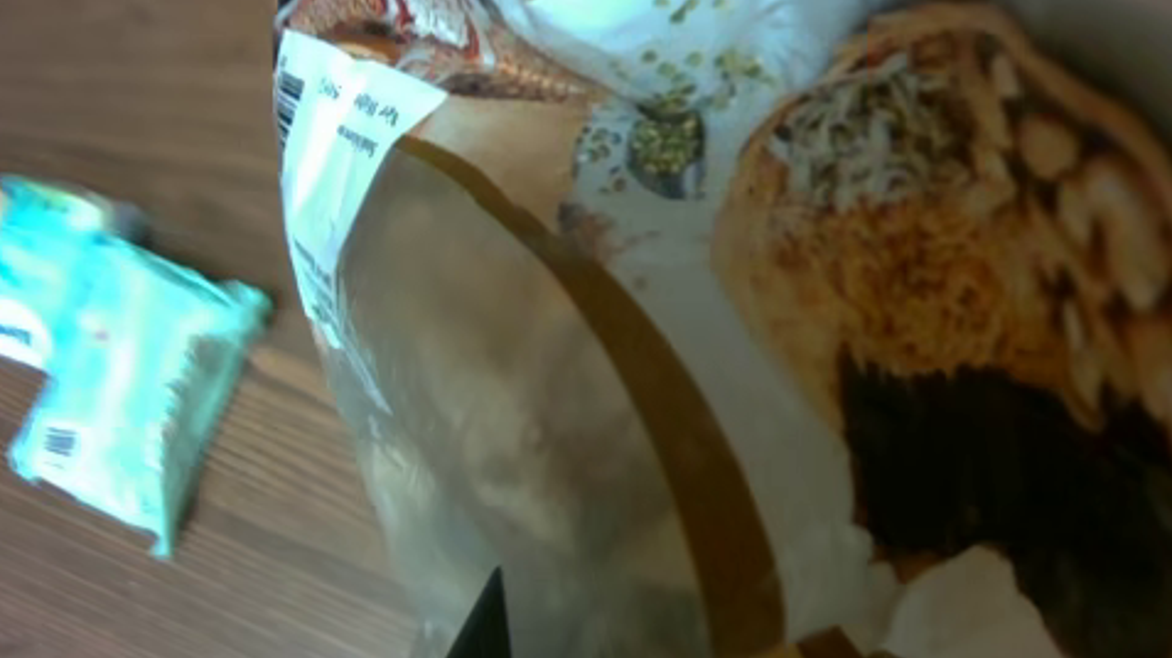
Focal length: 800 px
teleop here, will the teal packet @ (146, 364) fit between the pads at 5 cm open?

no

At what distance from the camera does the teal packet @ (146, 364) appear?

30.7 cm

